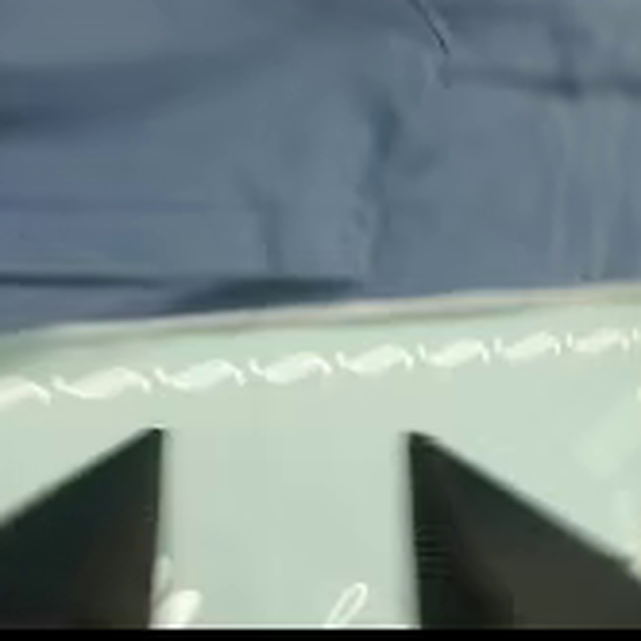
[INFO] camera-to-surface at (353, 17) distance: 0.34 metres.
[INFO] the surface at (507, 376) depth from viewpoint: 0.39 metres.
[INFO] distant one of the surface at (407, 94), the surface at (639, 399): The surface at (639, 399).
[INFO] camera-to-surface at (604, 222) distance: 0.40 metres.
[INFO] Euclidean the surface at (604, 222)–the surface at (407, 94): 0.11 metres.
